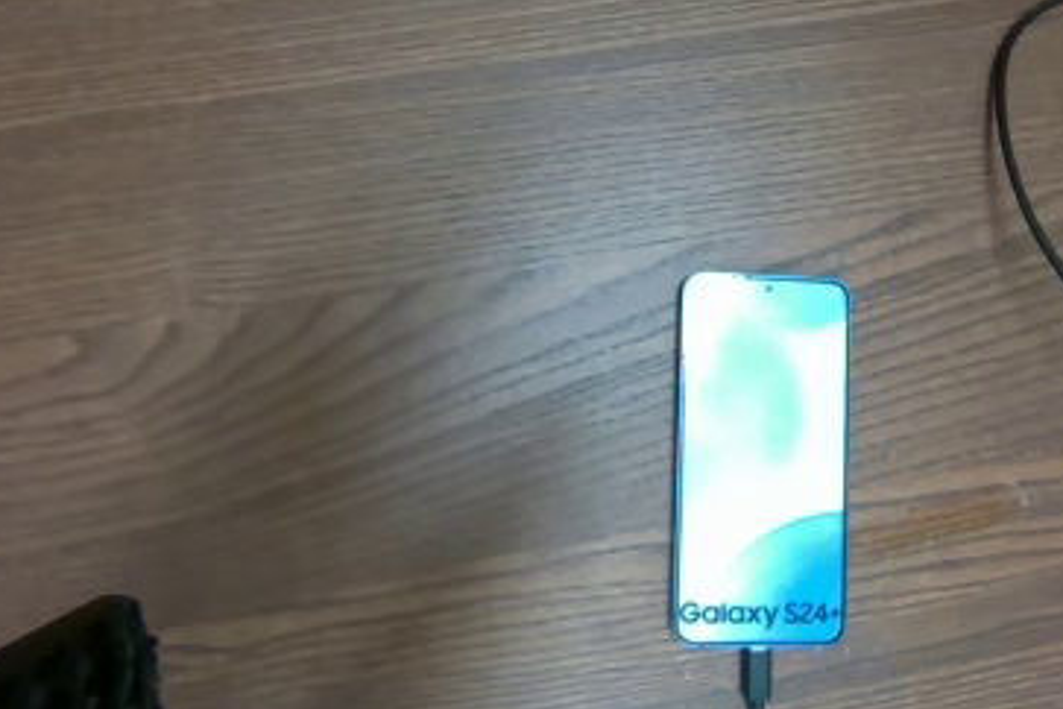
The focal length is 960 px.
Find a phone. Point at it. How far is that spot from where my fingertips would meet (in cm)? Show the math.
Where the fingertips would meet: at (607, 649), depth ~ 9.5 cm
Phone: at (762, 470), depth ~ 41.1 cm
Ahead = object depth - fingertip depth = 41.1 - 9.5 = 31.6 cm
Right of the fingertips ~ 6.4 cm
Down from the fingertips ~ 3.4 cm
Distance = sqrt(ahead**2 + right**2 + down**2) = sqrt(31.6**2 + 6.4**2 + 3.4**2) = 32.4 cm
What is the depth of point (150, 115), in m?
0.396
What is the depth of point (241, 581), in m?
0.385
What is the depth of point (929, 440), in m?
0.431
